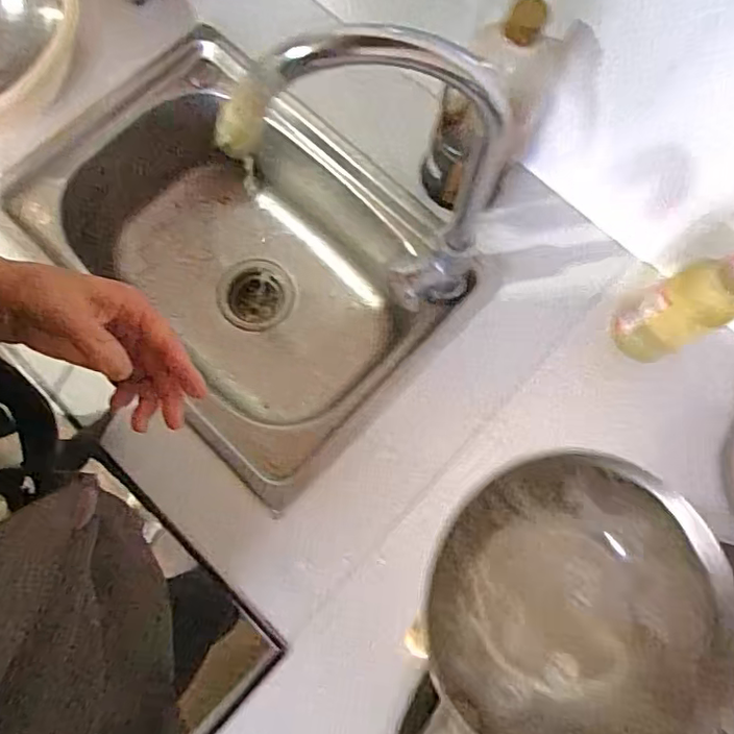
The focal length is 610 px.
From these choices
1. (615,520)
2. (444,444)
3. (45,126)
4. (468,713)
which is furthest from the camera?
(45,126)

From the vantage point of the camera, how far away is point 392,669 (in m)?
0.608

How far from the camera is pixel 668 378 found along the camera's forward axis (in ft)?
2.213

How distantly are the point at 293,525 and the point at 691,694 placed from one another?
361 millimetres

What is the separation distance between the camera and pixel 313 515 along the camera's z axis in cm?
63.9

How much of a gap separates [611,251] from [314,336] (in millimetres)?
399

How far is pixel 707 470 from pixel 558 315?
0.219 m

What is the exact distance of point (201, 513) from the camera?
62.2 centimetres

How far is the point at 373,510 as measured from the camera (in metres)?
0.645

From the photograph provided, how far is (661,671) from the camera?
18.07 inches

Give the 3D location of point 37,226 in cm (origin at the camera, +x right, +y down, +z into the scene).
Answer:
(-40.2, -17.1, 71.3)

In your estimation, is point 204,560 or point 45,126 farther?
point 45,126

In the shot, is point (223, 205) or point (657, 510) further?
point (223, 205)

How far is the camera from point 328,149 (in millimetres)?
732

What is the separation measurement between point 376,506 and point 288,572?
112mm

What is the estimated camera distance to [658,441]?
2.189 ft

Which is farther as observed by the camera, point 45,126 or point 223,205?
point 223,205

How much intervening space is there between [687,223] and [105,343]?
57.7 cm

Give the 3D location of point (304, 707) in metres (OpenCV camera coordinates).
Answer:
(-0.061, 0.331, 0.607)

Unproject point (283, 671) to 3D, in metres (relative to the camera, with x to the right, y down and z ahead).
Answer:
(-0.084, 0.302, 0.616)

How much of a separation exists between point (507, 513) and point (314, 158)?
1.631 feet

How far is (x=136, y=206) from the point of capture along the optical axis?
882mm

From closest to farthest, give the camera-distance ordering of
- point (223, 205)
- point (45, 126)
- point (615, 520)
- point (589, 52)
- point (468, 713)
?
point (468, 713)
point (615, 520)
point (589, 52)
point (45, 126)
point (223, 205)
